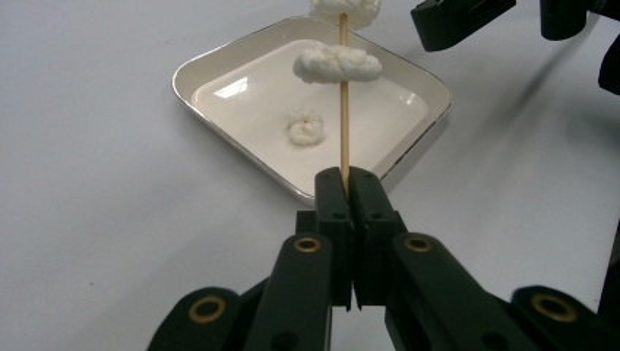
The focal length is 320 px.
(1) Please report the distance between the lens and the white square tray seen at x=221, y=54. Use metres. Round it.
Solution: 0.23 metres
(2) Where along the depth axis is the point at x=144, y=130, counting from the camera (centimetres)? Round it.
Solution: 20 centimetres
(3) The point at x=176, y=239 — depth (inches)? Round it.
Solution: 6 inches
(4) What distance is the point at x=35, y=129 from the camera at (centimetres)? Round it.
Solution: 19 centimetres
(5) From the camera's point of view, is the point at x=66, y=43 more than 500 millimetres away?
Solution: no
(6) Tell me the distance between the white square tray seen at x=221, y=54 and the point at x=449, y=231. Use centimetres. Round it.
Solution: 19 centimetres
